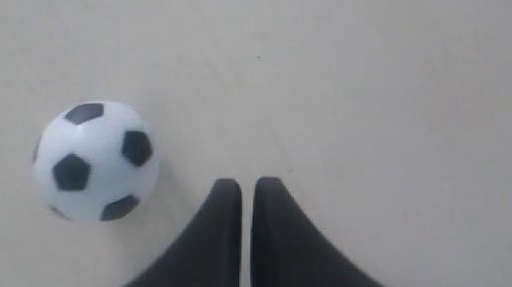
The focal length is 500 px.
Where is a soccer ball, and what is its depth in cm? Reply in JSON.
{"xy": [95, 154], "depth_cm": 12.9}
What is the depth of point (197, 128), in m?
0.160
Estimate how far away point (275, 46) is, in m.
0.156
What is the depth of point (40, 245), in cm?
17.0
